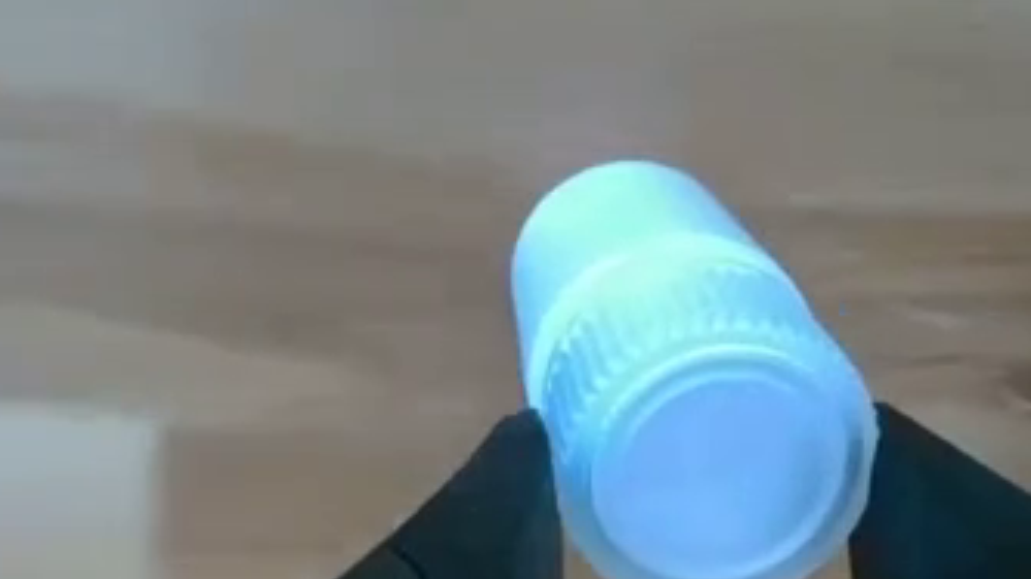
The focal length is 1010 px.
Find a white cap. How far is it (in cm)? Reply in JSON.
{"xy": [698, 391], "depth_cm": 9.3}
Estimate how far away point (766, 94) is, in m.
0.162
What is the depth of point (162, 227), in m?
0.156
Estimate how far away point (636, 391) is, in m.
0.092
